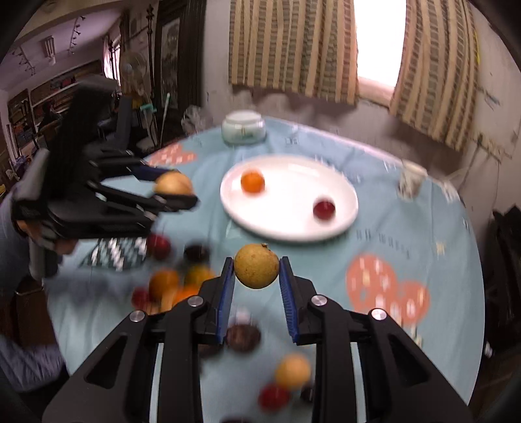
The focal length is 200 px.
<question>If the image is cropped to the columns between its right edge and the small yellow-brown fruit at 256,265's center, is the paper cup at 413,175's center inside the crop?</question>
<answer>Yes</answer>
<question>Assuming grippers parked at each side edge of the image and the closer one picks things up, will the left gripper pick up the paper cup?</question>
<answer>No</answer>
